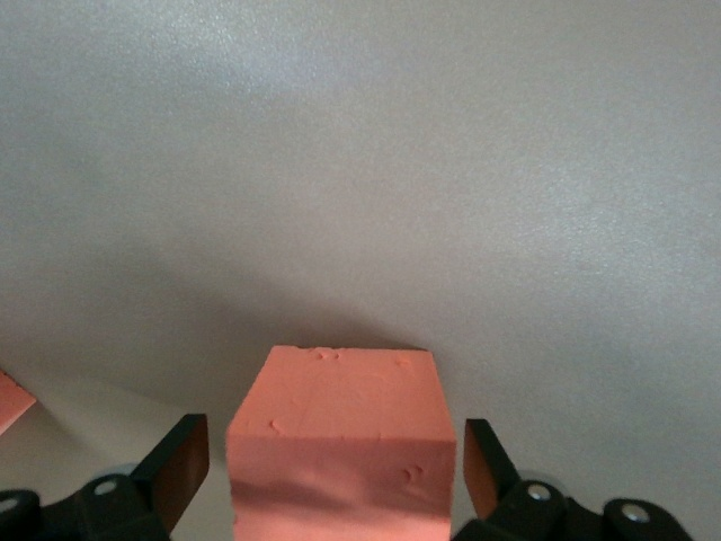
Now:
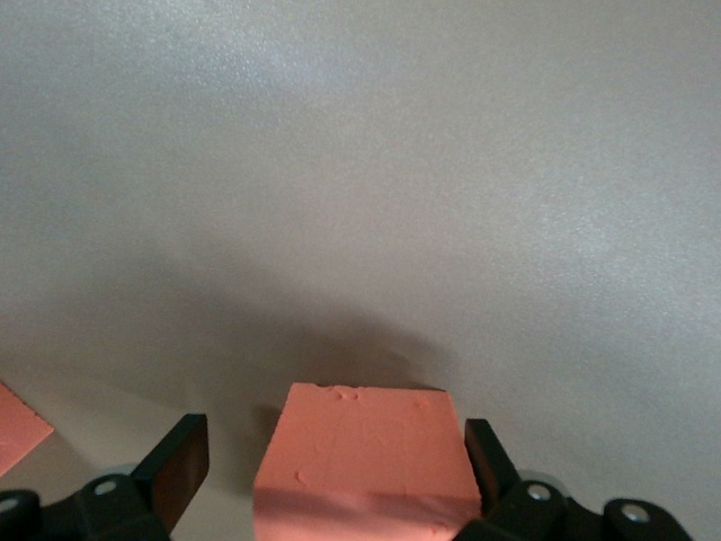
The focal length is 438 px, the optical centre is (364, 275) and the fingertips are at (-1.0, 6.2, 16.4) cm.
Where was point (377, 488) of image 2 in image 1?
[351, 433]
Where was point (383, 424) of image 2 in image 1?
[362, 379]
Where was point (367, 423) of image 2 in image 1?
[346, 378]
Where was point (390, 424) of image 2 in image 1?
[369, 379]
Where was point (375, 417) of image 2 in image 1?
[355, 373]
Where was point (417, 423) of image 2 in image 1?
[396, 377]
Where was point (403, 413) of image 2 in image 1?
[383, 369]
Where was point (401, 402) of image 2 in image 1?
[382, 361]
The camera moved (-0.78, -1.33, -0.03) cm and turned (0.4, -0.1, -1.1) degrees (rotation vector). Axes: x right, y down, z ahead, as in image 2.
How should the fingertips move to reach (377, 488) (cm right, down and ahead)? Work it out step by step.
In image 1: (351, 433)
Lens distortion: small
Without the rotation = (351, 433) rotated by (-0.4, 0.1, 1.1) degrees = (349, 436)
Parallax in y = 436 - 488 = -52 px
Pixels from centre = 436 - 275 = 161 px
Depth = (focal length × move down - pixels from centre × move ahead) / parallax = (438 × (-1.33) - 161 × (-0.03)) / (-52) = (-582.54 - (-4.83)) / (-52) = -577.71 / (-52) = 11.1 cm
Right of the camera = (x - centre x) × depth / focal length = (377 - 364) × 11.1 / 438 = 0.3 cm
Down from the camera = (y - centre y) × depth / focal length = (488 - 275) × 11.1 / 438 = 5.4 cm
From the fingertips = (right, down, depth) - fingertips = (0.3, 5.4, 11.1) - (-1.0, 6.2, 16.4) = (1.3, -0.8, -5.3) cm
Would closing now pinch that exact spot? no
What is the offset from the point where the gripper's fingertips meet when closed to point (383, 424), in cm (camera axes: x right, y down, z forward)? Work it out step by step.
In image 1: (362, 379)
Lens distortion: small
Without the rotation = (362, 379) rotated by (-0.4, 0.1, 1.1) degrees = (361, 382)
Parallax in y = 382 - 424 = -42 px
Pixels from centre = 382 - 275 = 107 px
Depth = (focal length × move down - pixels from centre × move ahead) / parallax = (438 × (-1.33) - 107 × (-0.03)) / (-42) = (-582.54 - (-3.21)) / (-42) = -579.33 / (-42) = 13.8 cm
Right of the camera = (x - centre x) × depth / focal length = (383 - 364) × 13.8 / 438 = 0.6 cm
Down from the camera = (y - centre y) × depth / focal length = (424 - 275) × 13.8 / 438 = 4.7 cm
From the fingertips = (right, down, depth) - fingertips = (0.6, 4.7, 13.8) - (-1.0, 6.2, 16.4) = (1.6, -1.5, -2.6) cm
Would closing now pinch that exact spot? maybe
